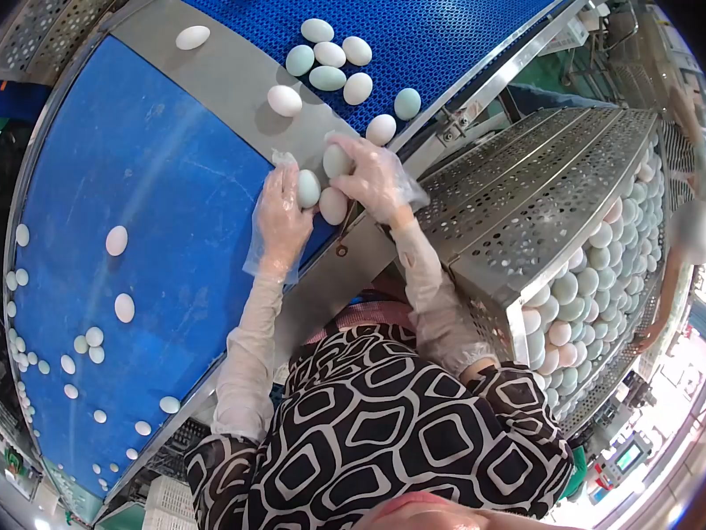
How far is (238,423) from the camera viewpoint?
0.863 ft

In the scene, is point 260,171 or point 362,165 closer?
point 362,165

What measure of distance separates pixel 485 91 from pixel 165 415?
113.2 cm

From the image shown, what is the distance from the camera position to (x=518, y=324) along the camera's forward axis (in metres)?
0.28

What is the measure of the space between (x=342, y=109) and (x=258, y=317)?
14.71 inches

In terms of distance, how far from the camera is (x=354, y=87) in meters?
0.38

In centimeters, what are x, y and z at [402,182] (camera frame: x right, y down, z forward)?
(7.0, -11.6, 36.3)

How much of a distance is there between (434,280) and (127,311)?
59.0 centimetres

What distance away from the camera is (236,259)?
17.77 inches

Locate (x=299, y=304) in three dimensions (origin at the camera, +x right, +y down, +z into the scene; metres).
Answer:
(-0.098, 0.072, 0.488)

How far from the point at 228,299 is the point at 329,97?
1.361ft

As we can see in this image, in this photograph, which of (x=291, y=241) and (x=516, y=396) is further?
(x=291, y=241)

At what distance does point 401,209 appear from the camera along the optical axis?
35.6 centimetres

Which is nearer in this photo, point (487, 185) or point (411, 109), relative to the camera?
point (411, 109)

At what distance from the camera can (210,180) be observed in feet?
1.29

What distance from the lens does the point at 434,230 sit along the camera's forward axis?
18.50 inches

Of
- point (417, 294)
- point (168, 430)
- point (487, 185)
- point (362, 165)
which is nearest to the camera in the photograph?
point (362, 165)

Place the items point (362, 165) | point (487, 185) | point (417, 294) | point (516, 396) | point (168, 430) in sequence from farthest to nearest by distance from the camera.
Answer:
point (168, 430) → point (487, 185) → point (417, 294) → point (362, 165) → point (516, 396)

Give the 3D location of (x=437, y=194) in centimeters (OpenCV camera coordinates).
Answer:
(19.9, -16.4, 60.0)

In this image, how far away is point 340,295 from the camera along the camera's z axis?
511 millimetres

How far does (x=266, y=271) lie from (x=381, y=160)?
0.743 feet

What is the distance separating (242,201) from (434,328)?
1.190 feet

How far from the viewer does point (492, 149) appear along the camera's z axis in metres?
0.65
